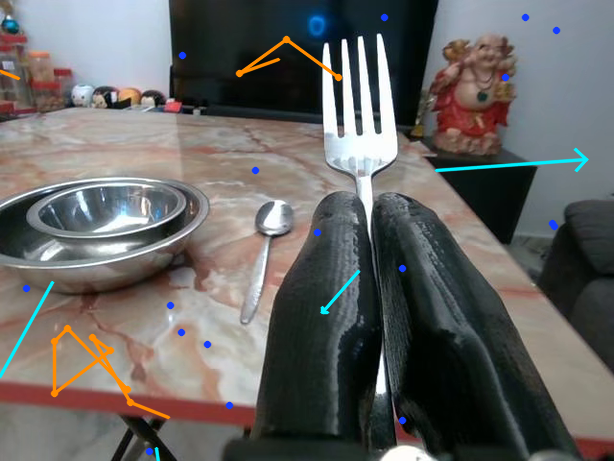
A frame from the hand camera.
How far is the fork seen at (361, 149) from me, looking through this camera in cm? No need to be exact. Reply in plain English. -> The picture puts the fork seen at (361, 149) at a depth of 12 cm.
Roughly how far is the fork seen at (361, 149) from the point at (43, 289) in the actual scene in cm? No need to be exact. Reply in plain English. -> The real-world distance between the fork seen at (361, 149) and the point at (43, 289) is approximately 25 cm.
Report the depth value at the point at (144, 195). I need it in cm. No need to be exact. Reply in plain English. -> As far as I can tell, the point at (144, 195) is 35 cm from the camera.
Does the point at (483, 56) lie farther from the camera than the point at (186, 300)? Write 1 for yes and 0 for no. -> 1
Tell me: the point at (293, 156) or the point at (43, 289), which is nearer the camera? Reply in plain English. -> Comparing how far the point at (293, 156) and the point at (43, 289) are from the camera, the nearer is the point at (43, 289).
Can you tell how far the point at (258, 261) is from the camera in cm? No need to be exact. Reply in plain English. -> The camera sees the point at (258, 261) at a depth of 33 cm.
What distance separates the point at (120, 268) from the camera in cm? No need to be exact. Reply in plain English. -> The estimated depth of the point at (120, 268) from the camera is 26 cm.
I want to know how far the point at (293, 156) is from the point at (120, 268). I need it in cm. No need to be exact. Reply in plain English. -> The real-world distance between the point at (293, 156) and the point at (120, 268) is approximately 45 cm.
